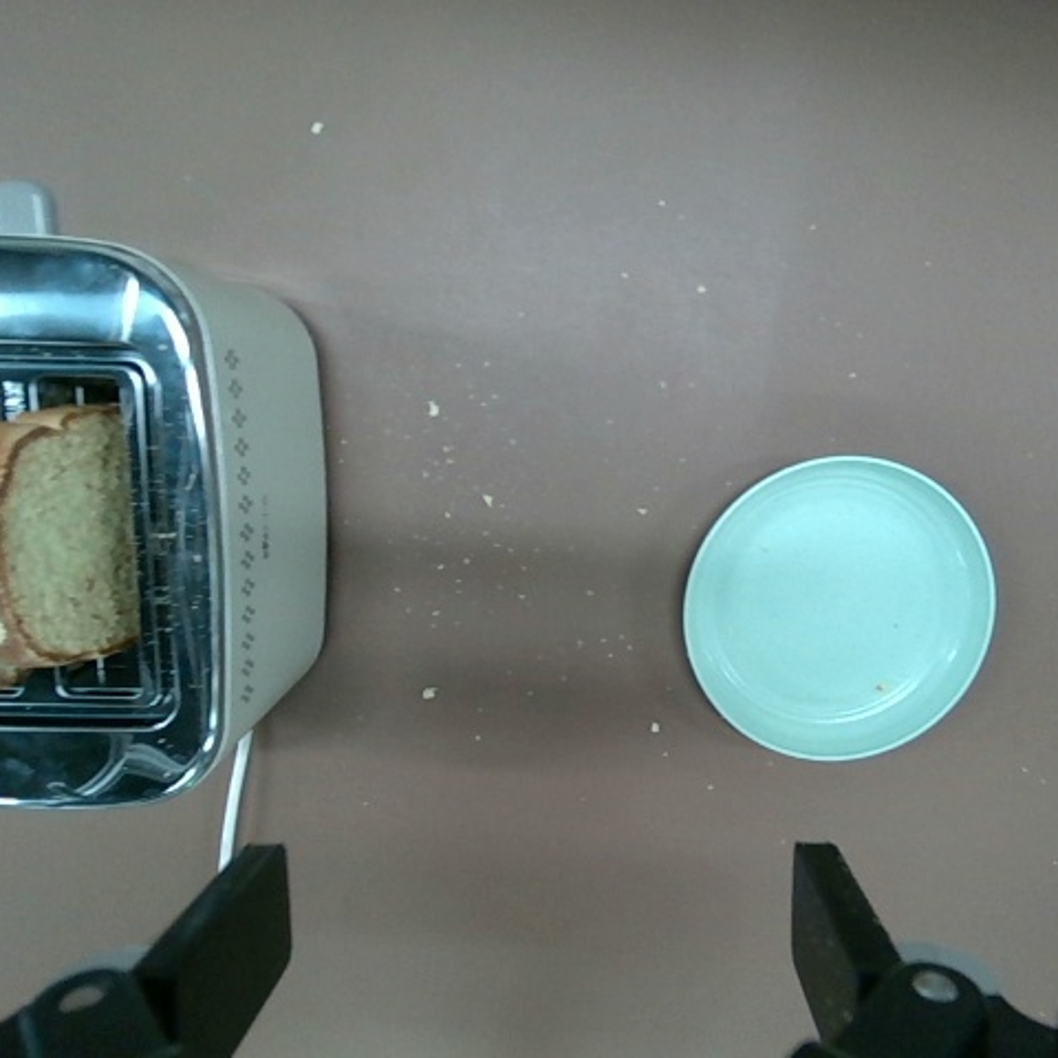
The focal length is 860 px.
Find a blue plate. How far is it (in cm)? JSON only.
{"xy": [843, 589], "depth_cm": 55.3}
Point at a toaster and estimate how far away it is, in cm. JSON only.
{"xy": [9, 320], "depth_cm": 34.3}
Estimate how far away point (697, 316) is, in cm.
52.8
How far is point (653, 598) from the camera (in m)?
0.558
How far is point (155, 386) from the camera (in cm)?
35.2
